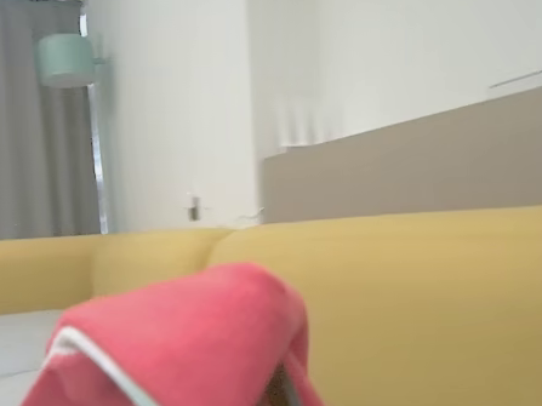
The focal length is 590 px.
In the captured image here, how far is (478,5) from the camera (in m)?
1.57

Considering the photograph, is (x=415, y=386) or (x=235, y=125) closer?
(x=415, y=386)

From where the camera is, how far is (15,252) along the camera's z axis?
254.3 cm

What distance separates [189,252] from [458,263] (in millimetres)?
995

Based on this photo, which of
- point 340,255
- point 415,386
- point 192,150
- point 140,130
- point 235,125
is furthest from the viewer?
point 140,130

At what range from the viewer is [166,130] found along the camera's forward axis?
102.81 inches

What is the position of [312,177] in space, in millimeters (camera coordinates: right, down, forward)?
(112, -66, 1700)

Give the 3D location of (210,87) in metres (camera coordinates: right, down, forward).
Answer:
(-0.220, -0.404, 2.201)

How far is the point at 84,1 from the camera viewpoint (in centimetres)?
371.3

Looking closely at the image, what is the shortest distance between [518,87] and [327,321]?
0.58m

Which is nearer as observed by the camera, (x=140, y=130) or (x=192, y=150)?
(x=192, y=150)

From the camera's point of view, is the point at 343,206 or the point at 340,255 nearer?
the point at 340,255

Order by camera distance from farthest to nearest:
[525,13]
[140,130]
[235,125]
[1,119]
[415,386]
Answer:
[1,119] → [140,130] → [235,125] → [525,13] → [415,386]

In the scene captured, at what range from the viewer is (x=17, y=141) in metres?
3.42

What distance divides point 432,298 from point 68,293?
2.04 m

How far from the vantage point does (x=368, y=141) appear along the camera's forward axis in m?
1.50

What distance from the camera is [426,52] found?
1.73 meters

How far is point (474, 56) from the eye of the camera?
1585 millimetres

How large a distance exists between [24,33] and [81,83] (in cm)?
62.5

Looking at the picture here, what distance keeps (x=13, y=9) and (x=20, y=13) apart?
40 mm

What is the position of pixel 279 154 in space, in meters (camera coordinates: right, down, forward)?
(0.023, -0.141, 1.851)

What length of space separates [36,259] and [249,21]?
138.8 centimetres

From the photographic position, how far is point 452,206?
1.26 metres
